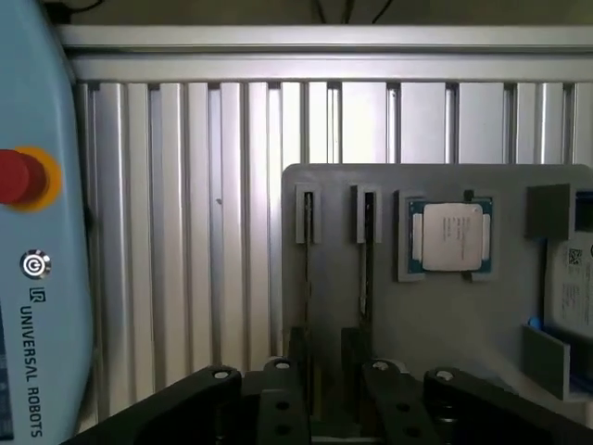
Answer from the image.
Along the camera's viewing axis, the square silver processor at x=451, y=231 is 22.6 centimeters out.
Side to side, the width of the square silver processor at x=451, y=231 is about 4.8 centimeters.
